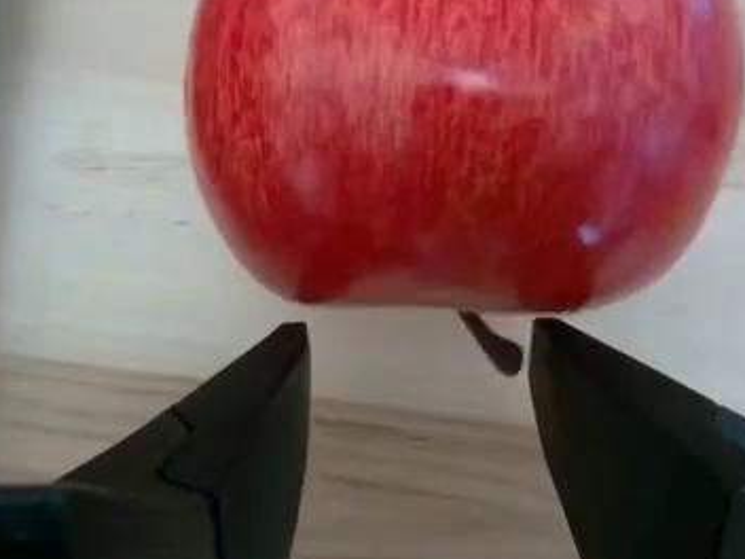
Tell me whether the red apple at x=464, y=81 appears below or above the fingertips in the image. The red apple at x=464, y=81 appears above the fingertips in the image.
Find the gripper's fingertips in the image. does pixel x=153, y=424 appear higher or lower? Pixel x=153, y=424 is lower in the image.
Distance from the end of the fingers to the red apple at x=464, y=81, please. 0.050 meters away.
